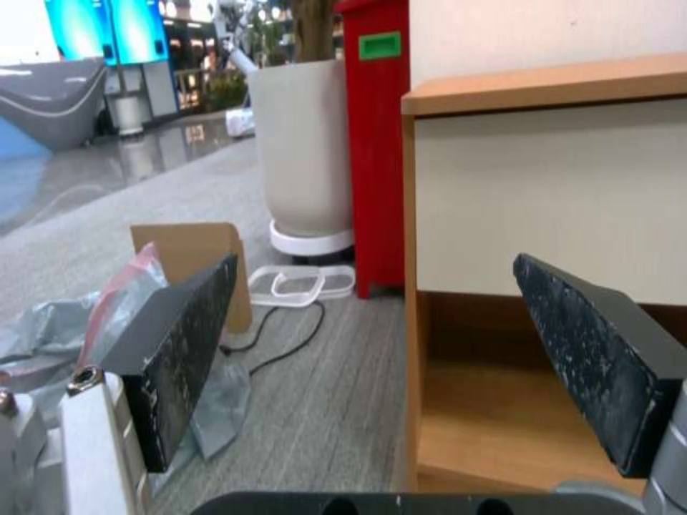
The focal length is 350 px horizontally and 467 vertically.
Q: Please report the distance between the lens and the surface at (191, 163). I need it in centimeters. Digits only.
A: 307.6
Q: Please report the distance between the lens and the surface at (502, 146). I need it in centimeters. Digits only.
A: 33.7
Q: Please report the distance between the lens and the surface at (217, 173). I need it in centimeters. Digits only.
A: 261.5
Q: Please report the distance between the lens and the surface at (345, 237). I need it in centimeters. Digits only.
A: 113.7
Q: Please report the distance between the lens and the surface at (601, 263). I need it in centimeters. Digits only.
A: 34.4
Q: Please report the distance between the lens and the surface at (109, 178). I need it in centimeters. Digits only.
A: 287.7
